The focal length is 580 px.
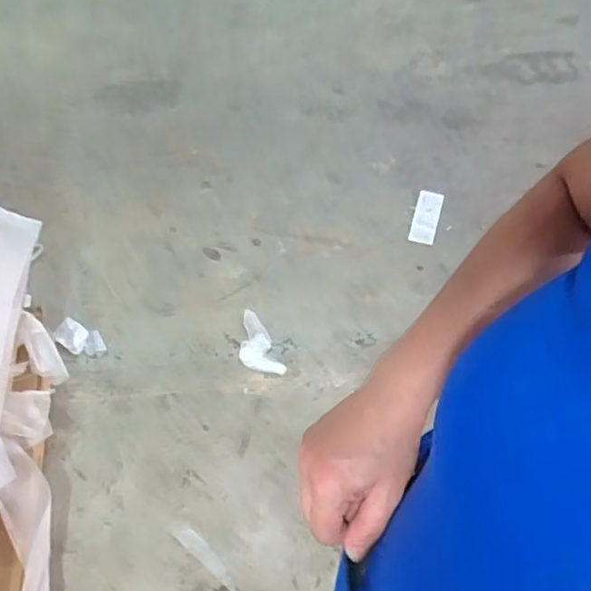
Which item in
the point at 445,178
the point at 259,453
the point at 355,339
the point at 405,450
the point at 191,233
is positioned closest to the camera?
the point at 405,450

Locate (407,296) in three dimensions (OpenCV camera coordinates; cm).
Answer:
(30.2, 0.5, 158.6)

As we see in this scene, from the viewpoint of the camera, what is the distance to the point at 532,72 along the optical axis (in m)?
2.143

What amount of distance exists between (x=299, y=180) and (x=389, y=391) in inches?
60.04

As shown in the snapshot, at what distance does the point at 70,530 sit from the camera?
1221 mm

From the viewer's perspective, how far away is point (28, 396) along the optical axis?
1.191m

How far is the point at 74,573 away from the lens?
1.168 metres

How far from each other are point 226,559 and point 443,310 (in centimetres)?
98.9

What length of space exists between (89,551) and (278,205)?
3.605 feet

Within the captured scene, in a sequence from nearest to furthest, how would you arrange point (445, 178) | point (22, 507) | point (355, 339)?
point (22, 507) → point (355, 339) → point (445, 178)

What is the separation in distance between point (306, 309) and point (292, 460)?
426 millimetres

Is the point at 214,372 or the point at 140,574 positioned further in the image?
the point at 214,372

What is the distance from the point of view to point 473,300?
39.9cm

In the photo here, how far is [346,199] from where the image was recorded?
6.014 ft

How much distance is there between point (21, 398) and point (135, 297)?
443mm

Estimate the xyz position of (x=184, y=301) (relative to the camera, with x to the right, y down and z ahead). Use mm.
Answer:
(-301, 18, 1547)

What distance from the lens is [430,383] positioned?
375mm

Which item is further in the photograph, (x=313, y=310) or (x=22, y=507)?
(x=313, y=310)

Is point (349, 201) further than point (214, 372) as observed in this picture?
Yes

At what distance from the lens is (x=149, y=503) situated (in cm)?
124.3

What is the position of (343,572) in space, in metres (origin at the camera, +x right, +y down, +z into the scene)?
(0.035, 0.198, 0.399)

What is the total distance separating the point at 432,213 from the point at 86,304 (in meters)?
1.034

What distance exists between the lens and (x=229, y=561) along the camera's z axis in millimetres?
1182
